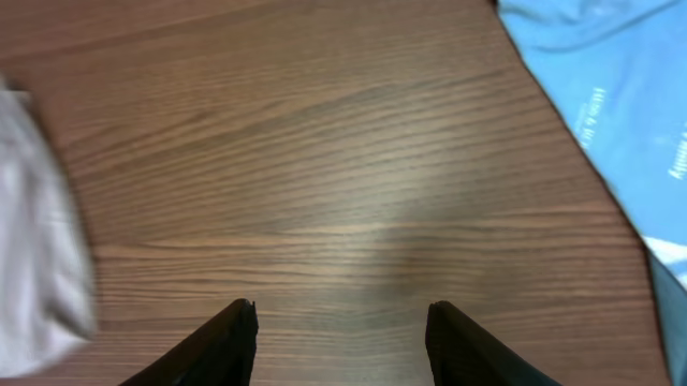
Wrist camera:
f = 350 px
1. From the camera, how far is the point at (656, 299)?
approx. 263 mm
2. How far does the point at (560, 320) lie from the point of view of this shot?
approx. 273 mm
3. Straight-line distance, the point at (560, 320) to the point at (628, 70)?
approx. 198 mm
